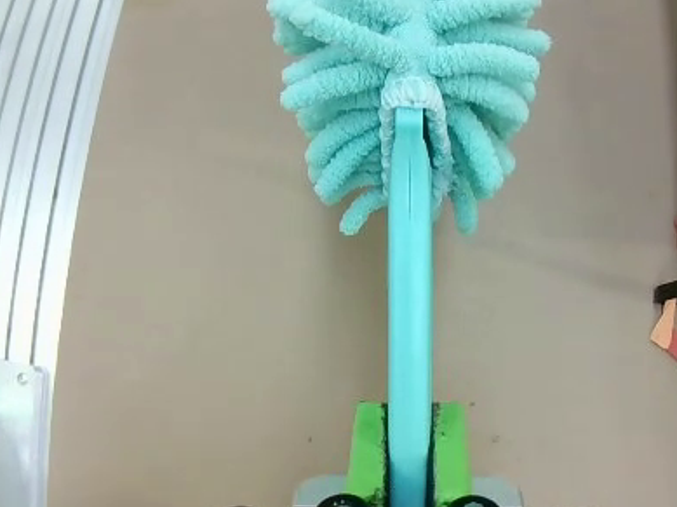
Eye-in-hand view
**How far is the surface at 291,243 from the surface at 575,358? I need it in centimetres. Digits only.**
18.9

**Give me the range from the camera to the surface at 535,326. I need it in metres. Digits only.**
0.364

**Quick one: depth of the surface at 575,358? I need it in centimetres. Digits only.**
35.7

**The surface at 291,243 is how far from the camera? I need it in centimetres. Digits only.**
40.1

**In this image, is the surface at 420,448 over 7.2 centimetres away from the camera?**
Yes.

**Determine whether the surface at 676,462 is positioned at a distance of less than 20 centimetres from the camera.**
No.

